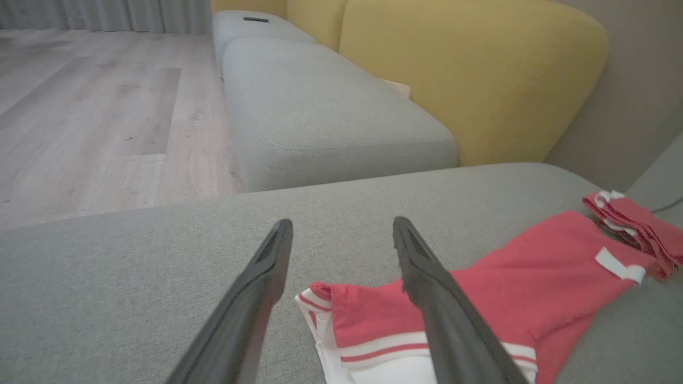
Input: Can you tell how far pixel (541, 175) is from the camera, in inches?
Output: 21.5in
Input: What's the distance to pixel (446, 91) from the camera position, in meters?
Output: 0.801m
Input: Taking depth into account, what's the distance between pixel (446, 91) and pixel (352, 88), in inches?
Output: 11.5in
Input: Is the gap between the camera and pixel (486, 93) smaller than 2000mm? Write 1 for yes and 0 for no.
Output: 1
